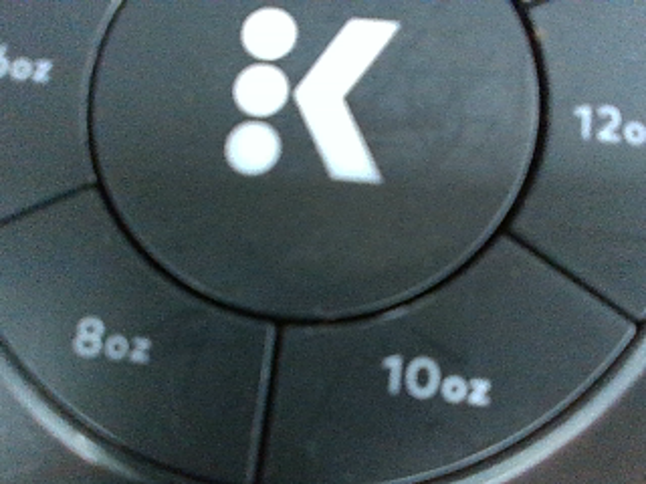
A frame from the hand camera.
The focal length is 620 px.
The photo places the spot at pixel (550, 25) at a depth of 5.4 centimetres.
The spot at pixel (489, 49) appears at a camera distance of 5.4 centimetres.
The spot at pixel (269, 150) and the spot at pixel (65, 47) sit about 2.1 centimetres from each other.
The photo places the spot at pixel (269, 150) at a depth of 5.4 centimetres.
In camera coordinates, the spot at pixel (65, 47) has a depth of 5.6 centimetres.
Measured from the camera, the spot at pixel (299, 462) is 5.0 centimetres away.
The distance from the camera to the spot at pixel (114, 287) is 5.2 centimetres.
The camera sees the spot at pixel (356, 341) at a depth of 5.1 centimetres.
